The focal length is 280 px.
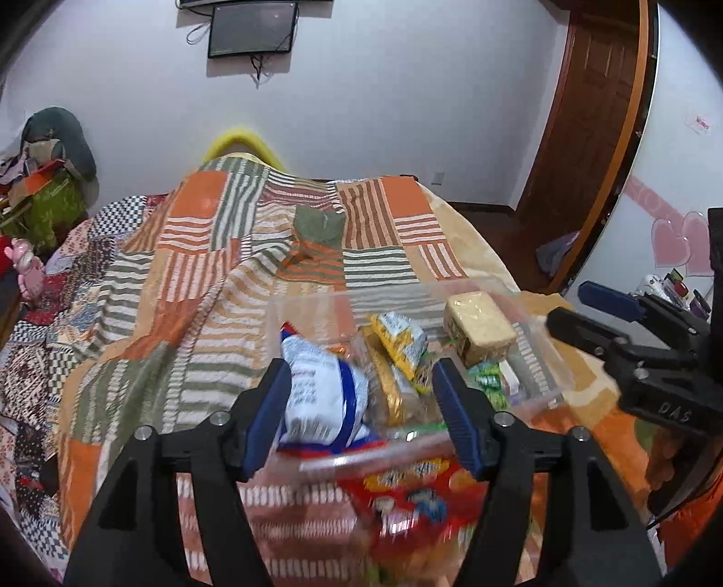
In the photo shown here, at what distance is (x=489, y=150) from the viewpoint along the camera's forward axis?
1706 millimetres

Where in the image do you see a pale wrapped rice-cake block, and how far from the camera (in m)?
(479, 323), 0.258 m

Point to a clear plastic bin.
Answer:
(537,343)

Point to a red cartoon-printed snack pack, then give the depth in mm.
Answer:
[408, 499], 130 mm

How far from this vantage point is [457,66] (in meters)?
1.191

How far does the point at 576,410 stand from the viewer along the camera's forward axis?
235mm

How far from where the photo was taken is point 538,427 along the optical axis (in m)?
0.228

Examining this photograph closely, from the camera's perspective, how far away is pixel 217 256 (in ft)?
1.533

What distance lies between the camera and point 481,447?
0.068m

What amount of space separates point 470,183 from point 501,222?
0.428m

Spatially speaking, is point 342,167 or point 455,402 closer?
point 455,402

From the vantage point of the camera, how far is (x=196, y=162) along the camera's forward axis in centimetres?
116.5

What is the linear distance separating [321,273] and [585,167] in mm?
1994

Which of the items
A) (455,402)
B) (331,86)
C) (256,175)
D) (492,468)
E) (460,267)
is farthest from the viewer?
(331,86)

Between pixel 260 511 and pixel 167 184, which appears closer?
pixel 260 511

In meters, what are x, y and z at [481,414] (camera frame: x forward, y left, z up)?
(0.081, -0.040, -0.040)

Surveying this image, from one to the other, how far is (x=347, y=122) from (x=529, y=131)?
147.1 centimetres

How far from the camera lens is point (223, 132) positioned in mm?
1121

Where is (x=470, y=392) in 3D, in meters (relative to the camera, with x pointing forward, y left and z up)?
(0.092, -0.039, -0.036)

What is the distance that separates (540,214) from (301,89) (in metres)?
1.893
